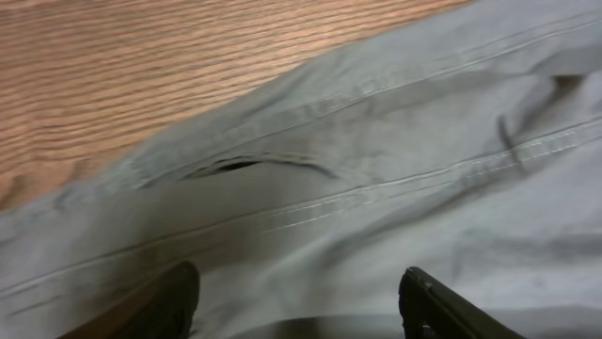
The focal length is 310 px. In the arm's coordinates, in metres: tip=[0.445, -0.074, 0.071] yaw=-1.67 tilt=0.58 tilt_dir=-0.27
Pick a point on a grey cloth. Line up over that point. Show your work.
Grey cloth: at (408, 155)
Going straight down, the gripper lands at: (284, 245)
Gap right in the image ≈ 0.075 m
Gap up in the image ≈ 0.054 m
Image right, in the arm's axes = (cos(yaw), sin(yaw)) = (cos(-1.67), sin(-1.67)) = (-0.099, -0.995)
Image up, in the arm's axes = (-sin(yaw), cos(yaw)) = (0.995, -0.099)
Move = gap right × image right + gap up × image up = 0.075 × (-0.099, -0.995) + 0.054 × (0.995, -0.099) = (0.046, -0.080) m
New position = tip + move = (0.445, -0.074) + (0.046, -0.080) = (0.491, -0.154) m
Distance to move = √(0.046² + (-0.080)²) = 0.092 m
Lined up before the move (within 0.02 m)? 0.092 ≥ 0.02, so no
